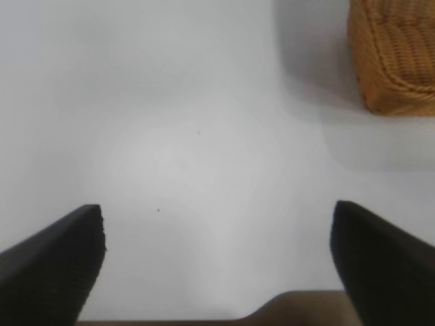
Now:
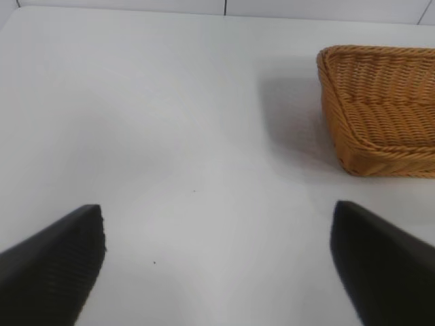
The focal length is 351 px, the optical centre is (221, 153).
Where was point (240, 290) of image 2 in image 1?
[246, 238]
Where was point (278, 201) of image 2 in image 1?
[290, 143]
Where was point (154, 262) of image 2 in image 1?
[158, 209]
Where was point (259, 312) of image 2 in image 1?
[266, 261]
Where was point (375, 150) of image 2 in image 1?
[407, 90]
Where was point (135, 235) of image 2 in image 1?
[136, 179]
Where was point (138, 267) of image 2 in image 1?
[141, 213]
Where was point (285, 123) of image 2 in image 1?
[303, 49]
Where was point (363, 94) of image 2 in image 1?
[398, 14]
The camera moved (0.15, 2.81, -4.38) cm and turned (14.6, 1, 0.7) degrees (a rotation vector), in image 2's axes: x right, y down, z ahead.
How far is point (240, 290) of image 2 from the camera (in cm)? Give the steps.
Match in image 1: (246, 238)
Lens distortion: small
With the camera's turn undone = (246, 238) rotated by (-14.6, -1, -0.7) degrees = (244, 341)
Disparity in y = 341 - 290 = 51 px
Pixels from centre = 341 - 153 = 188 px
Depth = (focal length * move down - pixels from centre * move ahead) / disparity = (351 * 2.81 - 188 * (-4.38)) / 51 = (986.31 - (-823.44)) / 51 = 1809.75 / 51 = 35.5 cm
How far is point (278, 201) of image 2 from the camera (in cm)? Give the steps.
Match in image 1: (290, 143)
Lens distortion: small
With the camera's turn undone = (290, 143) rotated by (-14.6, -1, -0.7) degrees = (286, 233)
Disparity in y = 233 - 201 = 32 px
Pixels from centre = 233 - 153 = 80 px
Depth = (focal length * move down - pixels from centre * move ahead) / disparity = (351 * 2.81 - 80 * (-4.38)) / 32 = (986.31 - (-350.4)) / 32 = 1336.71 / 32 = 41.8 cm
